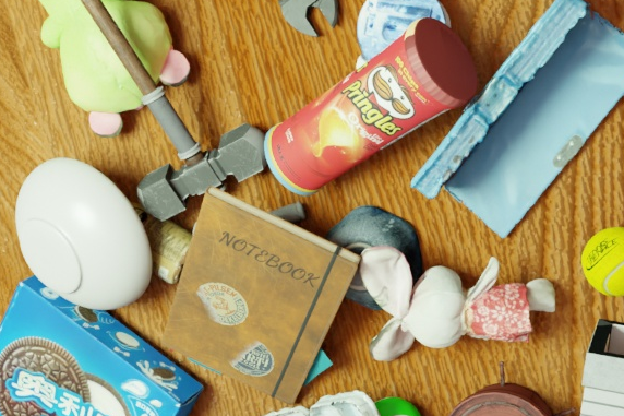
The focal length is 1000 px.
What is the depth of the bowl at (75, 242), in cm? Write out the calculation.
Edge pixels: (84, 162), (84, 307)
Physical size across the view ≈ 15.4 cm
Apparent size = 307 - 162 = 145 px
Distance = focal length · physical size / apparent size = 1000 · 15.4 / 145 = 106.2 cm
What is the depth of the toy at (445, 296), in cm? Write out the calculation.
Edge pixels: (381, 308), (551, 281)
Physical size across the view ≈ 17.1 cm
Apparent size = √((551 - 381)² + (308 - 281)²) = 172 px
Distance = focal length · physical size / apparent size = 1000 · 17.1 / 172 = 99.4 cm
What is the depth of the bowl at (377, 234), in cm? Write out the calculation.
Edge pixels: (349, 212), (380, 309)
Physical size across the view ≈ 10.5 cm
Apparent size = √((380 - 349)² + (309 - 212)²) = 102 px
Distance = focal length · physical size / apparent size = 1000 · 10.5 / 102 = 102.9 cm
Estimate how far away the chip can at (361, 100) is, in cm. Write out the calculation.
Edge pixels: (278, 182), (464, 44)
Physical size across the view ≈ 22.2 cm
Apparent size = √((464 - 278)² + (182 - 44)²) = 232 px
Distance = focal length · physical size / apparent size = 1000 · 22.2 / 232 = 95.7 cm
